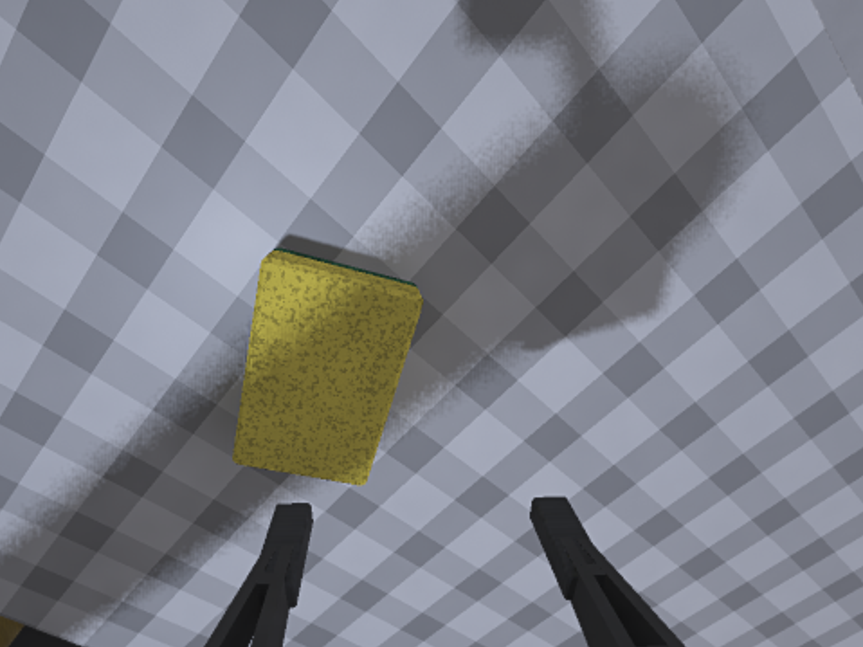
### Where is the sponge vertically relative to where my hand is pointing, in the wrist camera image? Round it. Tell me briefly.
2 cm up in the wrist view.

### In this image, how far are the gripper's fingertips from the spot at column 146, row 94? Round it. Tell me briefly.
The gap is 18 cm.

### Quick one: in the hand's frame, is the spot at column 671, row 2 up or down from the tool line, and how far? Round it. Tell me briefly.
I'd say 15 cm up.

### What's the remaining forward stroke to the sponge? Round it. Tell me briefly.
I'd say 6 cm.

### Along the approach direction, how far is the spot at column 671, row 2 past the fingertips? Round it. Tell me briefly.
Close to 9 cm.

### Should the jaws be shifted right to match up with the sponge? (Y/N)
N

